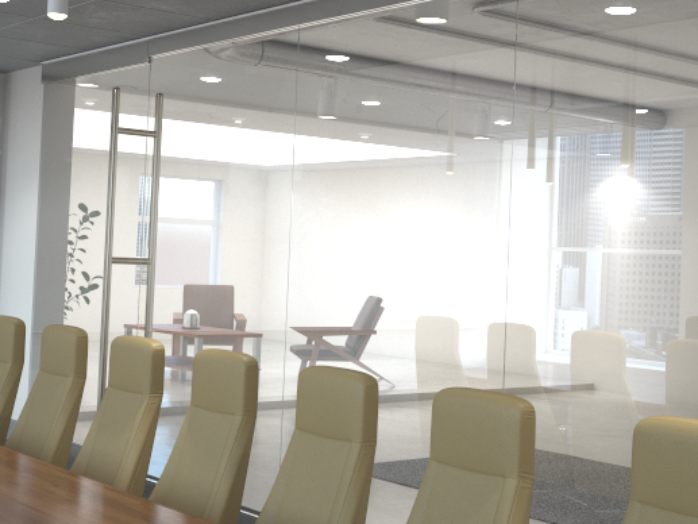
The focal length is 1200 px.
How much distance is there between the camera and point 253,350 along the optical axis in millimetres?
8195

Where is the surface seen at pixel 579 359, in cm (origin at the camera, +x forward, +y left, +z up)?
(592, -114, -48)

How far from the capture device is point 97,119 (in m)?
10.1

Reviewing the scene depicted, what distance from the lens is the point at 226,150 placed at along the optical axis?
28.0 feet

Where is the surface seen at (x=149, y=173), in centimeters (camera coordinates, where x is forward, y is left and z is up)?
(942, 156, 69)

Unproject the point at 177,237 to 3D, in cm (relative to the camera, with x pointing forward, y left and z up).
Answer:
(904, 128, 19)

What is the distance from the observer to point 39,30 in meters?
9.37

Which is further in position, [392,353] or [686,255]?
[392,353]

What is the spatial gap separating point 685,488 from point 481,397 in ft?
2.60

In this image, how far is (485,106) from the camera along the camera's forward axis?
649cm

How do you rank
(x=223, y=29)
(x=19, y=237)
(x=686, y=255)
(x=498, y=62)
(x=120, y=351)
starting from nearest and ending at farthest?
(x=686, y=255) < (x=120, y=351) < (x=498, y=62) < (x=223, y=29) < (x=19, y=237)

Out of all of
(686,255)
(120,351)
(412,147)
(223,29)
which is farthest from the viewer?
(223,29)

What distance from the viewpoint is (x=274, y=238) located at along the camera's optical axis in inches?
316

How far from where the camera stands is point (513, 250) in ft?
20.6

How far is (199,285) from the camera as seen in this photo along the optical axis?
28.8ft

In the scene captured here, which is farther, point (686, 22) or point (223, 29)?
point (223, 29)

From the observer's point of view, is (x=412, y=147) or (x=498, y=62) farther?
(x=412, y=147)

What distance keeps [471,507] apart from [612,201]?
2.32 meters

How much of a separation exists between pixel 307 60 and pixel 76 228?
11.4 ft

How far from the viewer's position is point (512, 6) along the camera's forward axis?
635 cm

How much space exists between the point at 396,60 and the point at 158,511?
11.7ft

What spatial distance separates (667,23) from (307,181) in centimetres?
290

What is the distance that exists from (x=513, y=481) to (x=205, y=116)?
18.0ft
